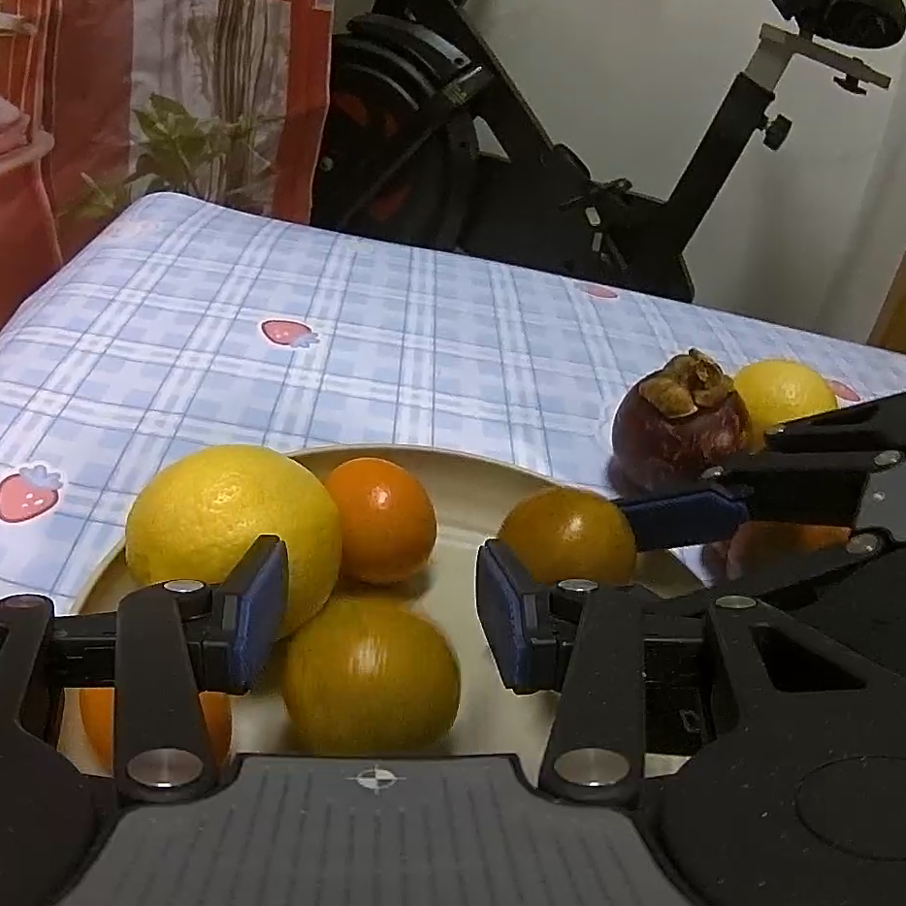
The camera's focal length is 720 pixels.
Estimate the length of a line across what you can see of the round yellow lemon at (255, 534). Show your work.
Actual size: about 5.6 cm
Edges: (141, 493), (338, 565)
Size in the image = sqrt((338 - 141)^2 + (565 - 493)^2) = 210 px
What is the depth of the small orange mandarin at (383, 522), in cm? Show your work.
Actual size: about 4.0 cm
Edges: (371, 457), (395, 582)
Size in the image = sqrt((395 - 371)^2 + (582 - 457)^2) = 127 px
Distance = focal length * actual size / size in the image = 720 * 4.0 / 127 = 22.7 cm
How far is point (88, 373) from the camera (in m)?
0.306
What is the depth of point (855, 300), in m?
1.137
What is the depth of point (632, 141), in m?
1.274
